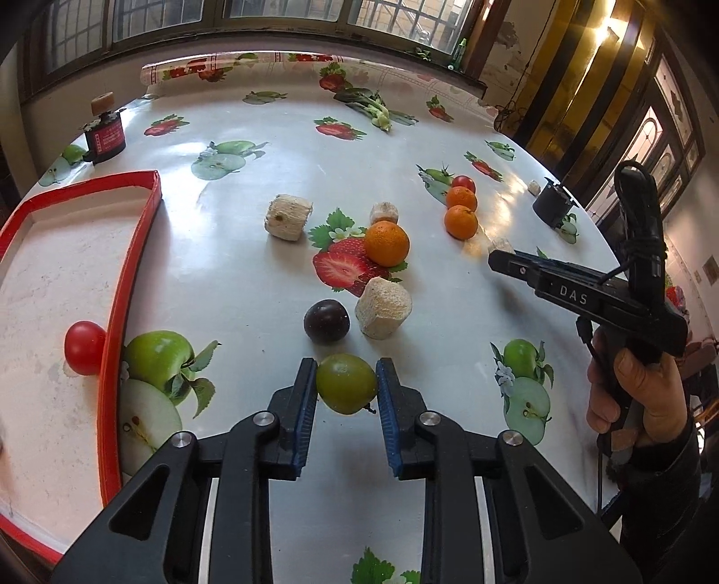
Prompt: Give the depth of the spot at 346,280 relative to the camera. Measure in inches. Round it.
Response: 8 in

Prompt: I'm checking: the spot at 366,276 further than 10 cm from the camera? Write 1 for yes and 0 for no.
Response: 1

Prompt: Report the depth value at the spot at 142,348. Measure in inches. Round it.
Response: 5 in

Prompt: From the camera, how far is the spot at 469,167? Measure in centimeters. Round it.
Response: 39 cm

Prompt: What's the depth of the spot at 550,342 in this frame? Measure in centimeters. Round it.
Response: 21 cm

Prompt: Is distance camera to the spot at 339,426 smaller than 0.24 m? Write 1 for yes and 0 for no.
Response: 1

